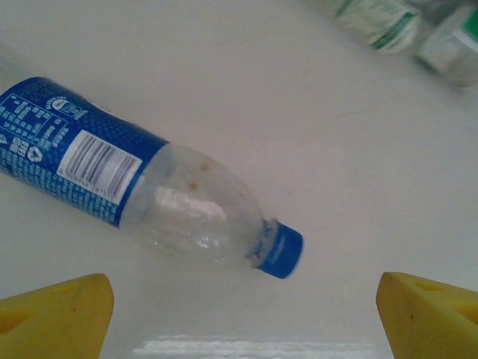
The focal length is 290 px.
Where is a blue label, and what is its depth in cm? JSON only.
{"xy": [63, 146], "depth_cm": 13.0}
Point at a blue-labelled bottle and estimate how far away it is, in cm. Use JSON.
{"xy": [92, 171], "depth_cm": 13.2}
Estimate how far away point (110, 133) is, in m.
0.138
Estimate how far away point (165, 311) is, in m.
0.187
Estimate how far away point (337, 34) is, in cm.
23.1
